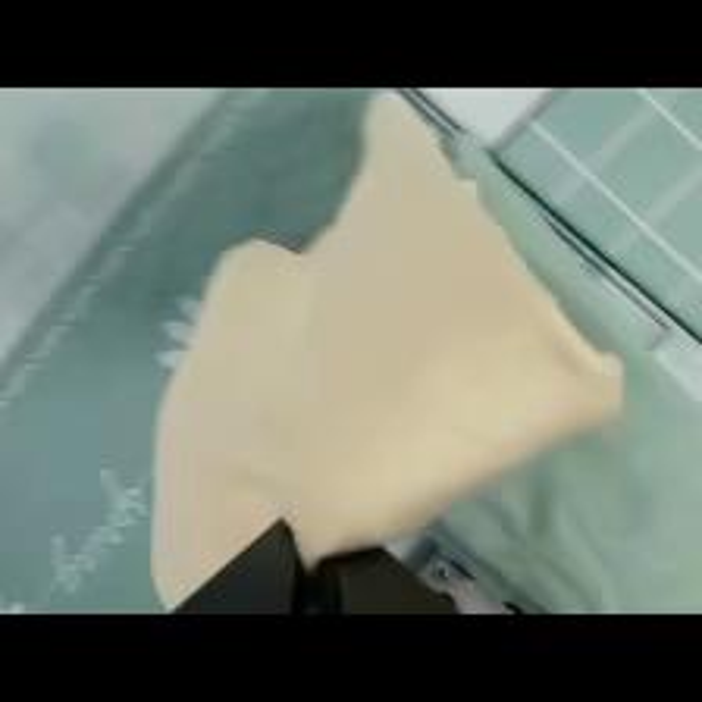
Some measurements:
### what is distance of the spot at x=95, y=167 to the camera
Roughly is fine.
44 centimetres.

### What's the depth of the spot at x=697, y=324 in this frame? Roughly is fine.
41 centimetres.

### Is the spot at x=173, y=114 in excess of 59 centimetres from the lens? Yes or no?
No.

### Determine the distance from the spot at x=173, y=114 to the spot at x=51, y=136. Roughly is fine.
8 centimetres.

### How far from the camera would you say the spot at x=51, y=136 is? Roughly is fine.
43 centimetres.

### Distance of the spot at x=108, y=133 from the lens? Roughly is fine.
43 centimetres.

